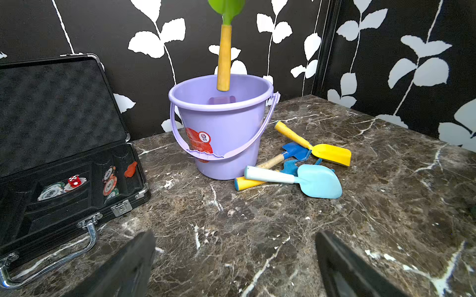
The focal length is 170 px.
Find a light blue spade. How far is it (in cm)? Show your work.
Location: (316, 178)
Opposite edges: (244, 175), (340, 183)
Span in pixels = √((340 - 244)² + (183 - 175)²) = 96 px
Physical span ≈ 20.2 cm
Depth = focal length · physical span / span in pixels = 170 · 20.2 / 96 = 35.8 cm
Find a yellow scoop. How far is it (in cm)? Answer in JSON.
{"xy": [338, 155], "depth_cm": 41.0}
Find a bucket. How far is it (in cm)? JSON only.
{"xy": [225, 128], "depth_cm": 29.0}
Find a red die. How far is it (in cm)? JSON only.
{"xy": [73, 181], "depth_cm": 35.3}
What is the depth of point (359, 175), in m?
0.374
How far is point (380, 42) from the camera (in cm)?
59.5
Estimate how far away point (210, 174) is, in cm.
36.9
